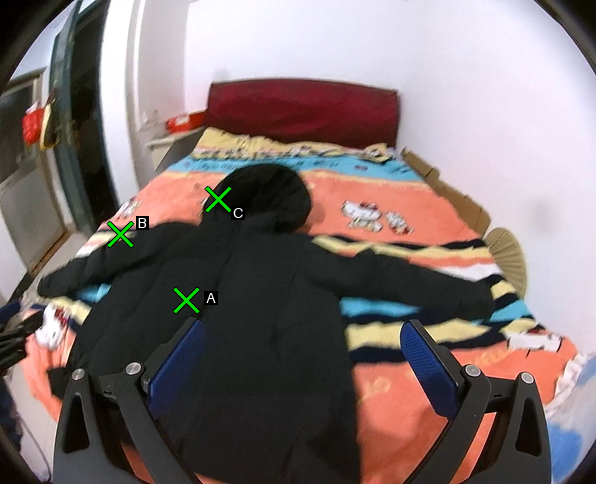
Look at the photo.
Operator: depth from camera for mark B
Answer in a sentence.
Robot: That's 57.6 cm.
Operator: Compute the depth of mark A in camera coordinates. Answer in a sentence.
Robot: The camera is 37.0 cm from mark A.
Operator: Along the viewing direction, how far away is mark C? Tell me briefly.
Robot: About 57.2 cm.
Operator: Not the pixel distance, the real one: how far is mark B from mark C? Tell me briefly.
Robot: About 38.6 cm, straight-line.
